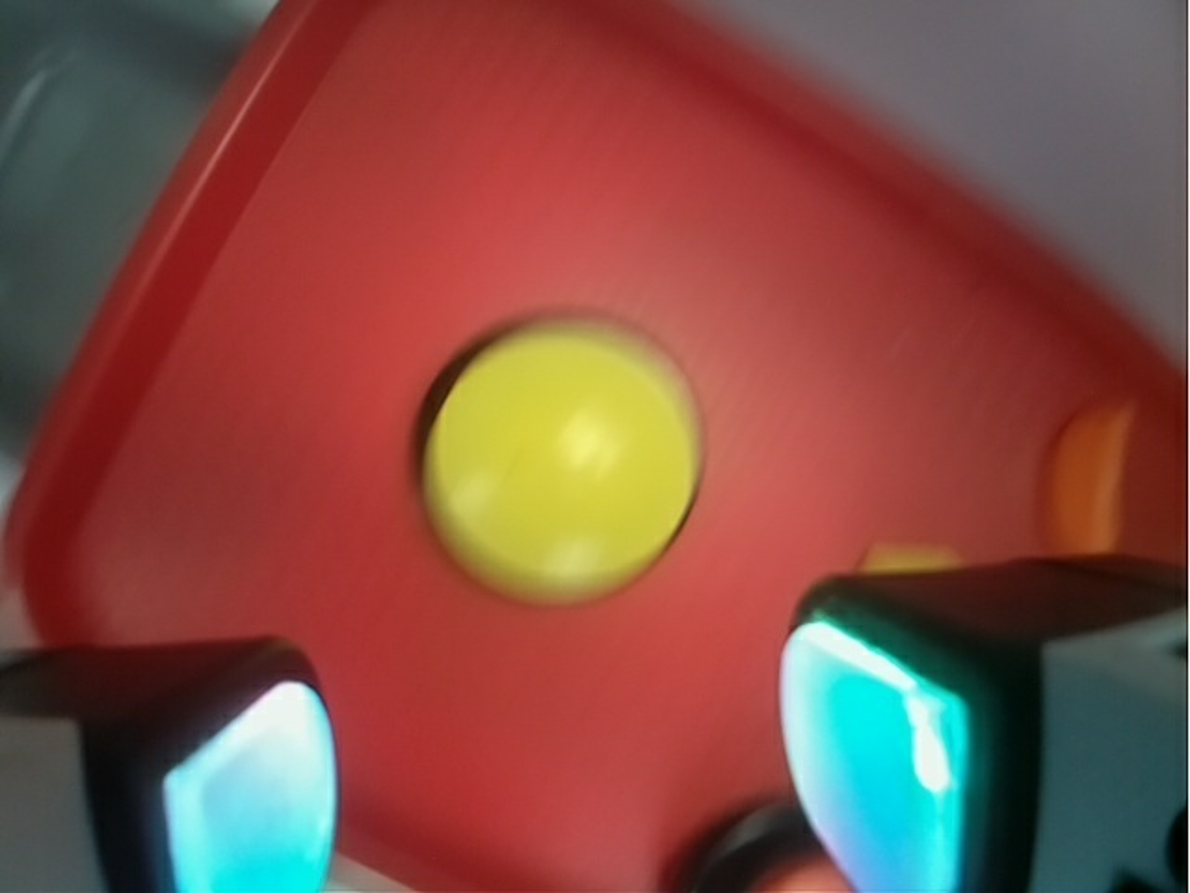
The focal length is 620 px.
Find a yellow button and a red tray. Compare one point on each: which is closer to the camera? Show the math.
Yellow button: pixel (560, 469), depth ≈ 16.7 cm
Red tray: pixel (411, 175), depth ≈ 19.4 cm
Compare the depths: 16.7 < 19.4
Closer: yellow button
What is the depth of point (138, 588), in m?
0.190
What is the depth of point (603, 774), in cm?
20.7
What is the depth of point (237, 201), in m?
0.188
